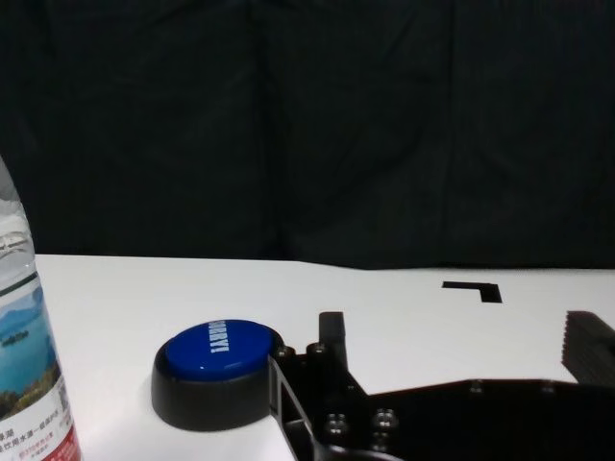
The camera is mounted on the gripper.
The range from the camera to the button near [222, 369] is 12.9 inches.
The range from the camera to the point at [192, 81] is 21.3 inches.
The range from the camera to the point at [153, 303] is 19.9 inches.
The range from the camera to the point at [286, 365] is 5.7 inches.
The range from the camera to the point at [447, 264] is 21.4 inches.
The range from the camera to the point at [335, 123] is 20.5 inches.
